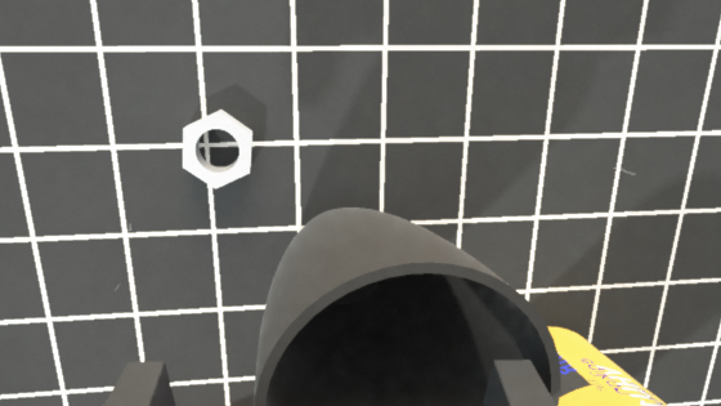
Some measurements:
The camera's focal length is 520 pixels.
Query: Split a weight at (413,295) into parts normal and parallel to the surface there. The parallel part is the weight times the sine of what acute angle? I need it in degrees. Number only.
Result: 78
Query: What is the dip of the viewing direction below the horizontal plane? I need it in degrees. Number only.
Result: 73
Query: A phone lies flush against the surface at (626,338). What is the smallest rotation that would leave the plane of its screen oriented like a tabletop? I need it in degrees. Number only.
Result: 0
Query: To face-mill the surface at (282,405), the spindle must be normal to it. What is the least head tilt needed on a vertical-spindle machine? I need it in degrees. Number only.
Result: 87
